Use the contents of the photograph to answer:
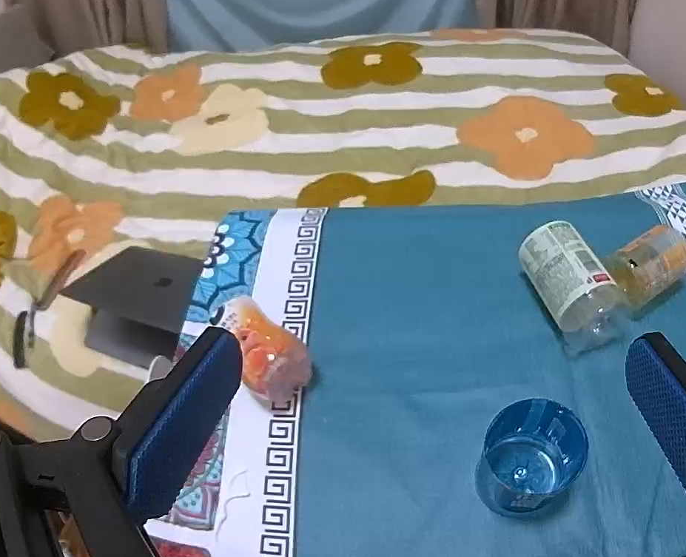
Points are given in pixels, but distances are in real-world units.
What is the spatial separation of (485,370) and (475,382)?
1.5 cm

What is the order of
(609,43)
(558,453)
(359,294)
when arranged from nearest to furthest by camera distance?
1. (558,453)
2. (359,294)
3. (609,43)

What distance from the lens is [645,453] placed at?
28.9cm

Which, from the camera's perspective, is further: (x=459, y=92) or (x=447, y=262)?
(x=459, y=92)

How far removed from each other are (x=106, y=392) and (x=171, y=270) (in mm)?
233

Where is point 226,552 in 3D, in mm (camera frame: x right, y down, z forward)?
(-100, 213, 301)

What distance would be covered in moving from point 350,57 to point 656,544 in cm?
120.5

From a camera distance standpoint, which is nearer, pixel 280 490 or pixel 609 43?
pixel 280 490

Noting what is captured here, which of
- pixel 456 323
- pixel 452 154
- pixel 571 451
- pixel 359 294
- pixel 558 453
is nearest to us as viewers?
pixel 571 451

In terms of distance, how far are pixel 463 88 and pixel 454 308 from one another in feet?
2.47

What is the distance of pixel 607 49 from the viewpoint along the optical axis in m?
1.10

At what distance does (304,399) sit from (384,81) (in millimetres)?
873

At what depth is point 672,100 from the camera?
83.8 centimetres

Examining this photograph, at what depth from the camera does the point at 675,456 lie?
75mm

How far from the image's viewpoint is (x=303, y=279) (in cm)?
46.3

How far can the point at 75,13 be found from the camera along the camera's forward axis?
1175 mm

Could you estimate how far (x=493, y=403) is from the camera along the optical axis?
0.35 meters

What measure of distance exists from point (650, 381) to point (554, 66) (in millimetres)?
1190

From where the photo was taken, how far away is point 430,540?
0.29 m

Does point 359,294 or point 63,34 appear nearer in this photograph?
point 359,294

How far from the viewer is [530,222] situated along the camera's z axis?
0.47m

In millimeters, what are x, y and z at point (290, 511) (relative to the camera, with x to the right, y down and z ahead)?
(-48, 181, 320)

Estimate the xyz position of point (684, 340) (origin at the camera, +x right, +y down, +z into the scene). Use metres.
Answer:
(0.311, 0.073, 0.339)
